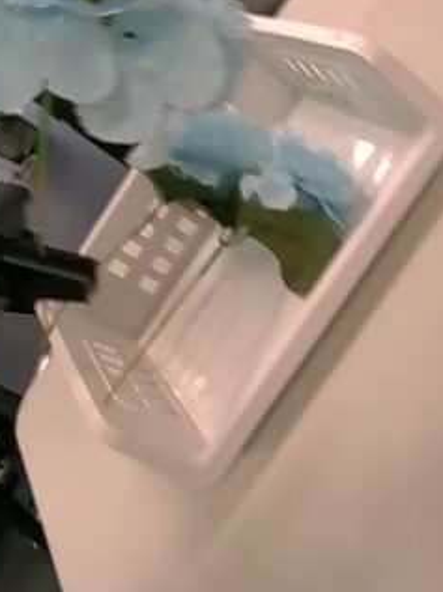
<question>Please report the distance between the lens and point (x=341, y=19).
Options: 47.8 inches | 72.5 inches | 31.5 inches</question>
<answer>31.5 inches</answer>
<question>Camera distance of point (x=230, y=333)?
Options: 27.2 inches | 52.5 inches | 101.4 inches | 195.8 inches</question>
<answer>27.2 inches</answer>
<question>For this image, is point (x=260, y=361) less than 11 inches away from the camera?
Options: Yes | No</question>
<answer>No</answer>
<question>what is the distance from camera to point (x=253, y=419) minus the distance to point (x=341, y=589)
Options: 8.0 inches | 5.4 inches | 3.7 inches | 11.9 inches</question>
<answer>3.7 inches</answer>
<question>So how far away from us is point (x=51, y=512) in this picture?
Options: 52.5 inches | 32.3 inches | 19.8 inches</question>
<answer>32.3 inches</answer>
